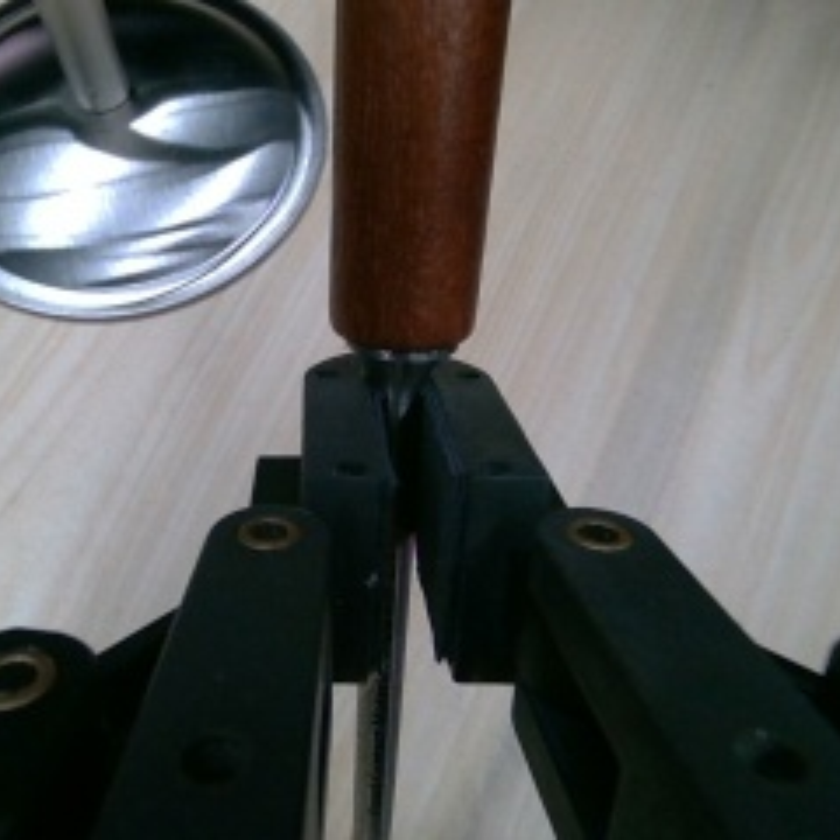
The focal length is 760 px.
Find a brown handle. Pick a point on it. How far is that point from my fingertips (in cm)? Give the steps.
Where the fingertips would meet: pixel (408, 463), depth: about 11.2 cm
Brown handle: pixel (418, 47), depth: about 8.3 cm
Forward = object depth - fingertip depth = 8.3 - 11.2 = -2.9 cm
Right of the fingertips: about -0.2 cm
Down from the fingertips: about -4.8 cm
Total distance = sqrt(forward^2 + right^2 + down^2) = sqrt((-2.9)^2 + (-0.2)^2 + (-4.8)^2) = 5.6 cm
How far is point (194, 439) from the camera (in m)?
0.231
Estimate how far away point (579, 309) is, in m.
0.246
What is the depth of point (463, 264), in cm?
9.4
